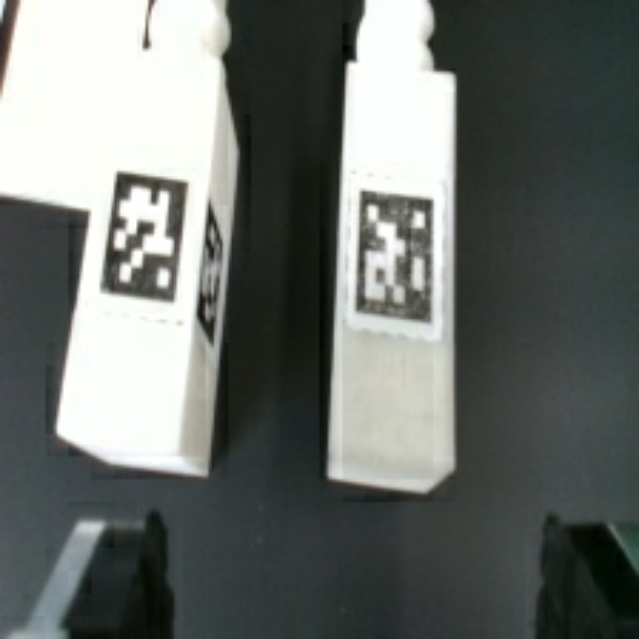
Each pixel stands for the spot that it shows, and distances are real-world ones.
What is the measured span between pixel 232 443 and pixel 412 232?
2.58 inches

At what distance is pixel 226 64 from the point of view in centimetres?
16.2

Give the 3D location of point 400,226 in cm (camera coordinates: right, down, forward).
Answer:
(2.0, -1.3, 12.0)

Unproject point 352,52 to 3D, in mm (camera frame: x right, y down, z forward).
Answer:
(10, -53, 163)

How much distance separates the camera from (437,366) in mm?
114

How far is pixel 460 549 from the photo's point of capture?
5.31 inches

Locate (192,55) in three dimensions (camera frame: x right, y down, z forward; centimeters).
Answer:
(-3.8, -4.2, 12.9)

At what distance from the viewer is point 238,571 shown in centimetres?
13.3

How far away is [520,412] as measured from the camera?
142 millimetres

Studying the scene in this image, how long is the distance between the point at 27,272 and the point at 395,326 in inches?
4.74

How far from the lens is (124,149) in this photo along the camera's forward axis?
0.123 metres

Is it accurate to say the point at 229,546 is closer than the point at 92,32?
Yes

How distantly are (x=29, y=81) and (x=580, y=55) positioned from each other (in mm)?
197

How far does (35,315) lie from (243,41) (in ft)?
0.284

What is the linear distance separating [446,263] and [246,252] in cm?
6.6

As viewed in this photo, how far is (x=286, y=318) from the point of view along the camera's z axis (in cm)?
14.7

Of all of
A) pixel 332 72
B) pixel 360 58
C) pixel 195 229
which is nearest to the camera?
pixel 195 229

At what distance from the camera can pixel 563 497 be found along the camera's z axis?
138mm

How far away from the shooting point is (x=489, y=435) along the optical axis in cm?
14.1

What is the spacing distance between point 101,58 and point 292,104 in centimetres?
6.9

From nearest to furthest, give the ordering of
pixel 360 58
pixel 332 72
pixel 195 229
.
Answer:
pixel 195 229, pixel 360 58, pixel 332 72

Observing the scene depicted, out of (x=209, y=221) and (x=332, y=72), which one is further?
(x=332, y=72)
